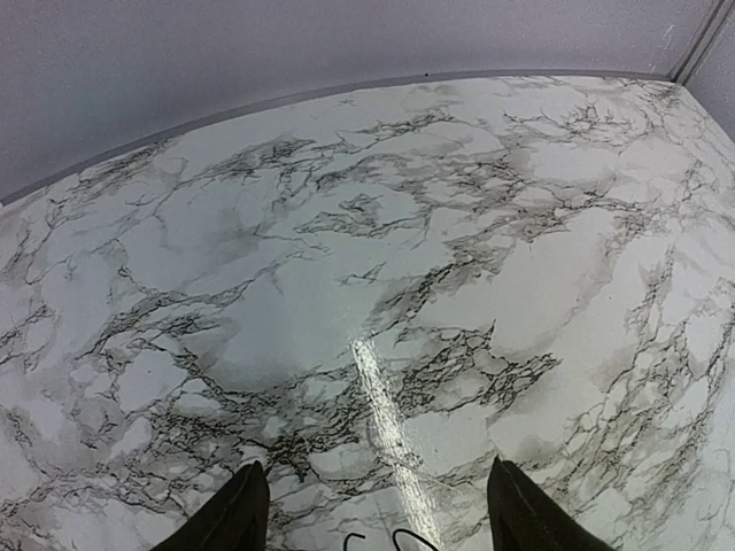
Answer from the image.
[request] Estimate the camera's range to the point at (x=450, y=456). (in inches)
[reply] That's 8.8 inches.
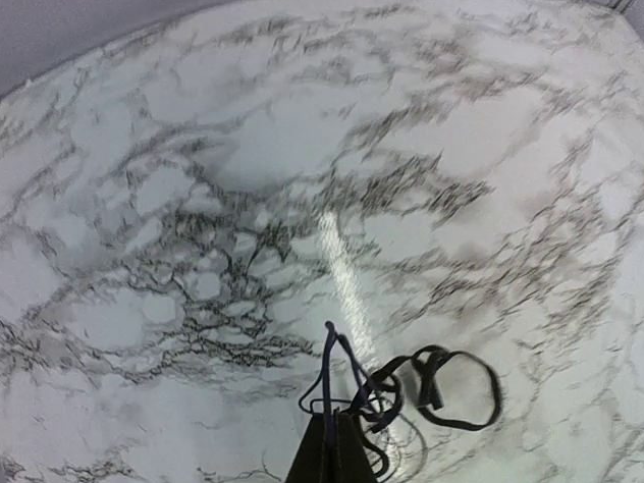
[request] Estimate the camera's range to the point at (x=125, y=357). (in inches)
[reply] That's 9.3 inches.
